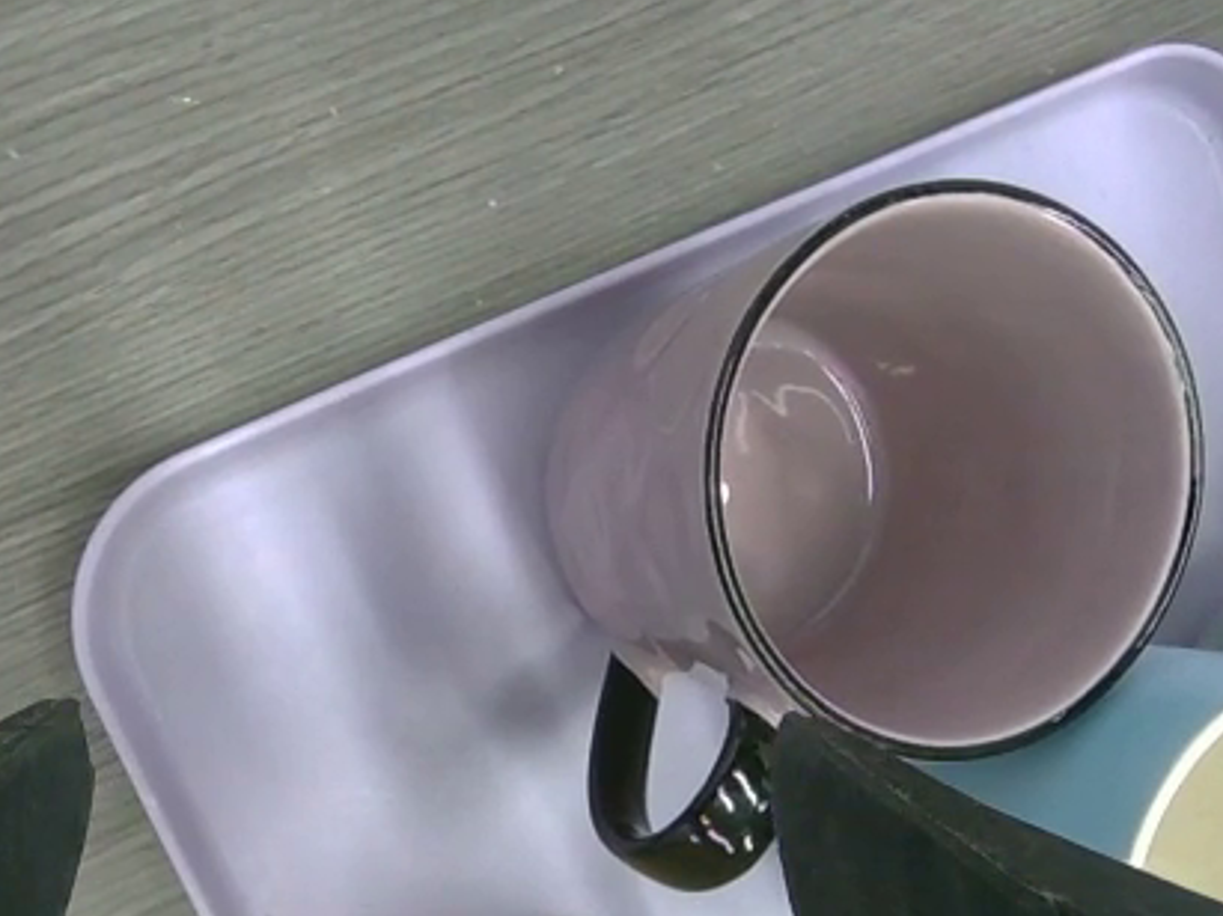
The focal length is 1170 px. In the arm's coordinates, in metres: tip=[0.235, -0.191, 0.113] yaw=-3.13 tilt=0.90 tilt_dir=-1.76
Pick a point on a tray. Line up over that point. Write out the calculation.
Tray: pixel (340, 661)
Where the gripper would land: (318, 675)
Offset right in the image ≈ 0.004 m
Offset up in the image ≈ 0.002 m
Image right, in the arm's axes = (cos(yaw), sin(yaw)) = (cos(-3.13), sin(-3.13)) = (-1.000, -0.012)
Image up, in the arm's axes = (-sin(yaw), cos(yaw)) = (0.012, -1.000)
Move = offset right · image right + offset up · image up = 0.004 · (-1.000, -0.012) + 0.002 · (0.012, -1.000) = (-0.004, -0.002) m
Goal = tip + move = (0.235, -0.191) + (-0.004, -0.002) = (0.231, -0.193) m
Length of the move = √((-0.004)² + (-0.002)²) = 0.004 m
Lined up before moving (within 0.02 m)? 0.004 < 0.02, so yes
